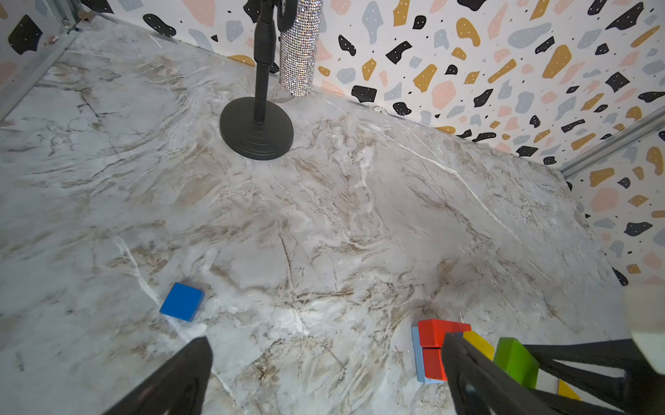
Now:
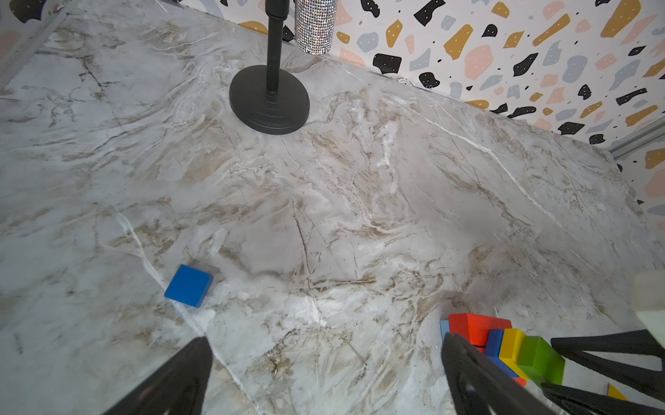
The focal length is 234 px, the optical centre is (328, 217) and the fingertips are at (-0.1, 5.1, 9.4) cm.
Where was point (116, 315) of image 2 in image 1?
[113, 331]
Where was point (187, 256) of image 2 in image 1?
[180, 274]
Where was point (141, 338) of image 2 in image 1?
[137, 351]
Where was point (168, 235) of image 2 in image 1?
[162, 255]
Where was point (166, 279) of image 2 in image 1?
[161, 296]
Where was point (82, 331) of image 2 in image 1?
[81, 347]
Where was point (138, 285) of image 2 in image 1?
[134, 302]
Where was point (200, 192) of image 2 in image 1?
[192, 214]
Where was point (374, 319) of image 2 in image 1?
[352, 327]
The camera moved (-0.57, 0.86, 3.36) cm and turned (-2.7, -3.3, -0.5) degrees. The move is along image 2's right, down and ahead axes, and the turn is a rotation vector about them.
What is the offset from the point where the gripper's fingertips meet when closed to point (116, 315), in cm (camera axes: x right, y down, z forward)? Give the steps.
Match in image 1: (113, 331)
Lens distortion: small
With the camera's turn undone = (113, 331) rotated by (2.7, 3.3, 0.5) degrees = (140, 311)
Shift in x = 140 − 116 = 24 px
Pixels from centre = 140 − 328 = -188 px
Depth = (focal length × move right − pixels from centre × move ahead) / shift = (234 × (-0.57) − (-188) × 3.36) / 24 = (-133.38 − (-631.68)) / 24 = 498.3 / 24 = 20.8 cm
Right of the camera ≈ -18.9 cm
Down from the camera ≈ 8.1 cm
Offset = (right, down, depth) − fingertips = (-18.9, 8.1, 20.8) − (-0.1, 5.1, 9.4) = (-18.8, 3.0, 11.4) cm
Between the fingers? no
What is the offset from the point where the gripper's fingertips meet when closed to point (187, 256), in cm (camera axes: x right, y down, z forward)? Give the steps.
Match in image 1: (180, 274)
Lens distortion: small
With the camera's turn undone = (180, 274) rotated by (2.7, 3.3, 0.5) degrees = (199, 260)
Shift in x = 199 − 187 = 12 px
Pixels from centre = 199 − 328 = -129 px
Depth = (focal length × move right − pixels from centre × move ahead) / shift = (234 × (-0.57) − (-129) × 3.36) / 12 = (-133.38 − (-433.44)) / 12 = 300.06 / 12 = 25.0 cm
Right of the camera ≈ -15.1 cm
Down from the camera ≈ 3.9 cm
Offset = (right, down, depth) − fingertips = (-15.1, 3.9, 25.0) − (-0.1, 5.1, 9.4) = (-15.0, -1.2, 15.6) cm
Between the fingers? no
